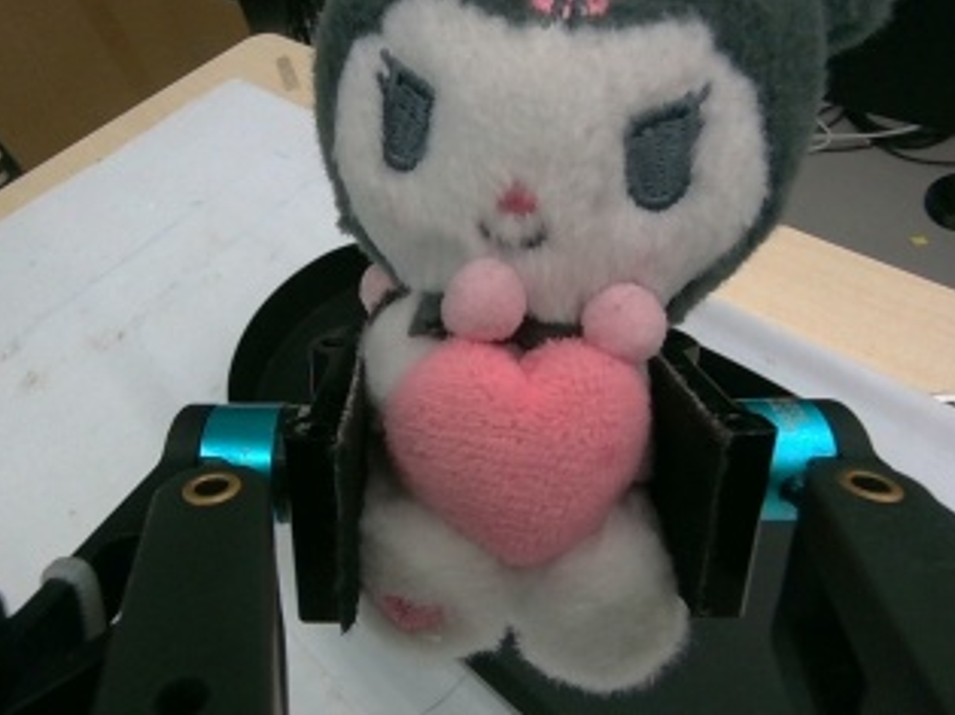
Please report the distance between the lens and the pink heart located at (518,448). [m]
From the viewpoint of this photo, the pink heart located at (518,448) is 0.074 metres away.
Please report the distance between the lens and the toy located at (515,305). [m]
From the viewpoint of this photo, the toy located at (515,305) is 0.078 metres away.
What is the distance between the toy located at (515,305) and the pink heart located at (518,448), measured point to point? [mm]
The distance separating the toy located at (515,305) and the pink heart located at (518,448) is roughly 17 millimetres.
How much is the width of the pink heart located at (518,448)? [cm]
For the pink heart located at (518,448), the width is 2.8 centimetres.
